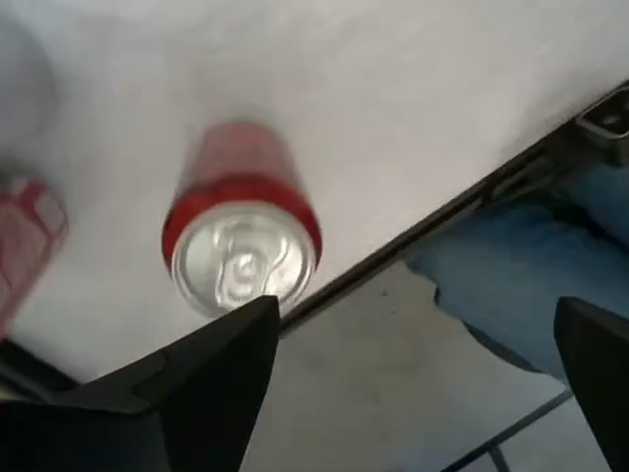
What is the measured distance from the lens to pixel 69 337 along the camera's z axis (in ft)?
1.048

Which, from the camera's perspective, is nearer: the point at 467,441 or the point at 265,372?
the point at 265,372

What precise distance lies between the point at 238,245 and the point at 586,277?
44.5cm

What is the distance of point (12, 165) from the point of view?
26.0cm

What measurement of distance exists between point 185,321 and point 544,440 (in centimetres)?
185.7

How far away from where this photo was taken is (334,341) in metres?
1.287

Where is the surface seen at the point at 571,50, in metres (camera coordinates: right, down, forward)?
(0.168, -0.122, 0.270)

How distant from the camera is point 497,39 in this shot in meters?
0.261

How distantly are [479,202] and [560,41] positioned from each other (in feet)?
0.383

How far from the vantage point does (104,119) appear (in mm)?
255

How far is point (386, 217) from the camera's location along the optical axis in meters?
0.309

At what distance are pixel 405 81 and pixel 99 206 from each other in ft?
0.656

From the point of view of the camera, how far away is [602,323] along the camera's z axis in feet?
0.262

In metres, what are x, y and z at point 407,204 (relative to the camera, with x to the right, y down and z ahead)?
(0.067, -0.022, 0.306)

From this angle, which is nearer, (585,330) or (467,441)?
(585,330)

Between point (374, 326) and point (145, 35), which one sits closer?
point (145, 35)

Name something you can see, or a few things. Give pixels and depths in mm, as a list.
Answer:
- red can (240,250): 163 mm

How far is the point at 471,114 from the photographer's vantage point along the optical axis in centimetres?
28.2
